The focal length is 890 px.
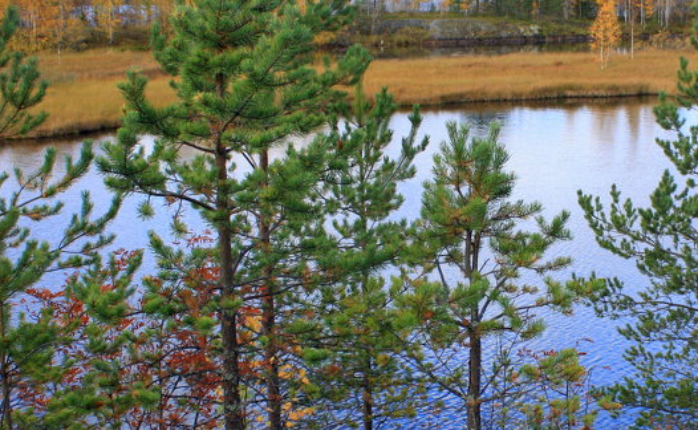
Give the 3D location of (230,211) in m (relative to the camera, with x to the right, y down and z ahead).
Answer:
(-1.08, -0.02, 8.76)

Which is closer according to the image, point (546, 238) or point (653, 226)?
point (546, 238)

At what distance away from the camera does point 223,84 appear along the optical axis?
29.0ft

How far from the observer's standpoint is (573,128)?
1722 inches

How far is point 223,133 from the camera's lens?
868 cm

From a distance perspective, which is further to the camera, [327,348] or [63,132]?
[63,132]

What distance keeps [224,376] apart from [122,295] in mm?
1192

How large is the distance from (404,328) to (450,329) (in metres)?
0.62

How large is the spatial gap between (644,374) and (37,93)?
372 inches

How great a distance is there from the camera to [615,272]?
20137 millimetres

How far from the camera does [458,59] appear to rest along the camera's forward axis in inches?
2845

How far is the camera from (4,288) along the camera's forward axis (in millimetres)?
9134

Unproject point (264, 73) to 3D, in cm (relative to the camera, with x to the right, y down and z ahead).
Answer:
(-68, -119, 793)

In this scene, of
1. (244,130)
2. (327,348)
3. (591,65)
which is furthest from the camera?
(591,65)

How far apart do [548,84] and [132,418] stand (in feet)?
155

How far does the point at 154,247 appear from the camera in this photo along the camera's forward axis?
33.9 feet

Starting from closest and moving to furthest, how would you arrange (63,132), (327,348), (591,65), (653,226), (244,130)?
(244,130) → (327,348) → (653,226) → (63,132) → (591,65)

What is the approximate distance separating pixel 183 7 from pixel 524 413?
9.27 meters

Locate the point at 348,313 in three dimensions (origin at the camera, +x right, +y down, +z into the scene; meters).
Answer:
(0.01, 1.12, 10.17)

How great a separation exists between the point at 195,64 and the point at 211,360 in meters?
5.65

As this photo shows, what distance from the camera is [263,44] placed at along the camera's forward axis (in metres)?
8.10

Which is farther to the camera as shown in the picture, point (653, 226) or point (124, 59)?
point (124, 59)

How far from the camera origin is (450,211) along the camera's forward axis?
363 inches
